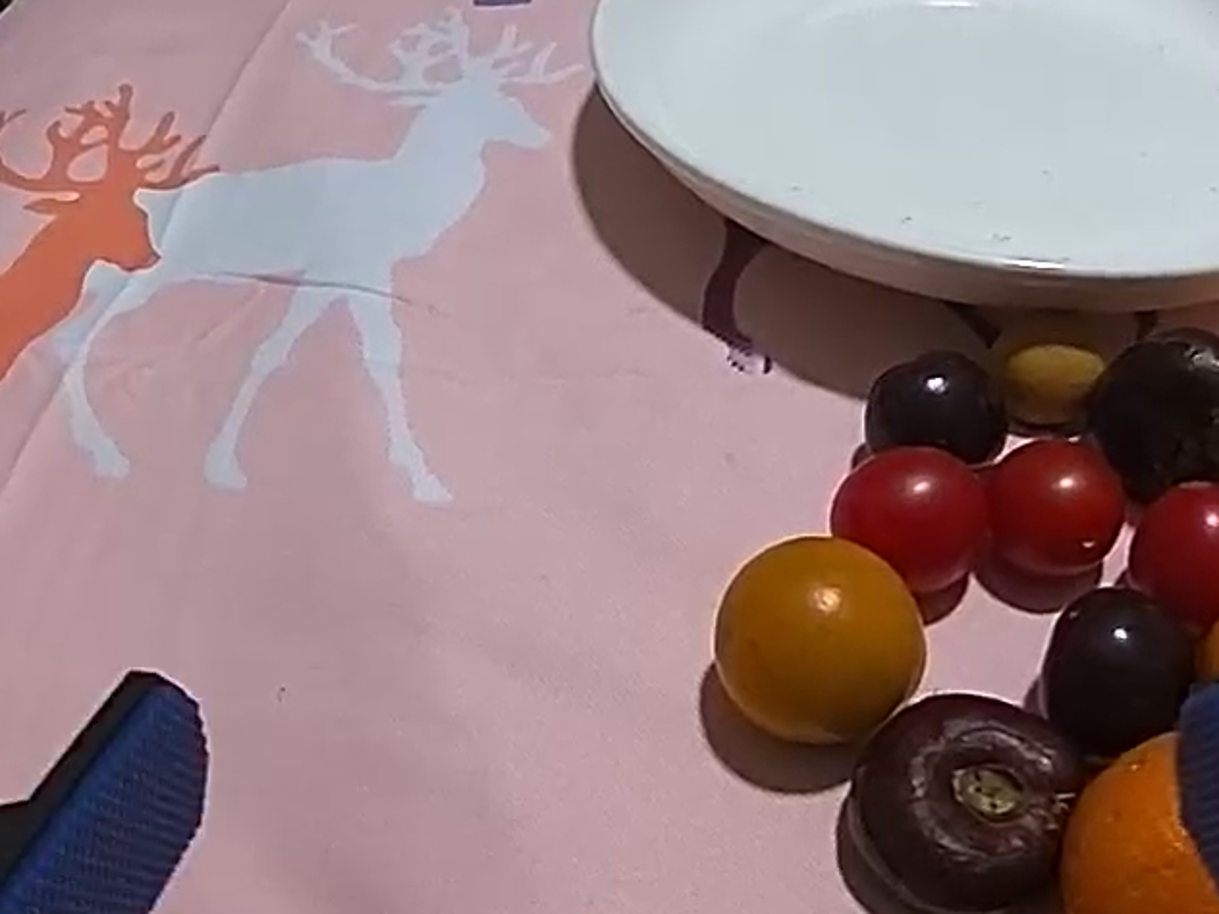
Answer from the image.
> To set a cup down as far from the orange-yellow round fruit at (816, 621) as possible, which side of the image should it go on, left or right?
Left.
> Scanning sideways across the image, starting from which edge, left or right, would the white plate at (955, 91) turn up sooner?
Right.
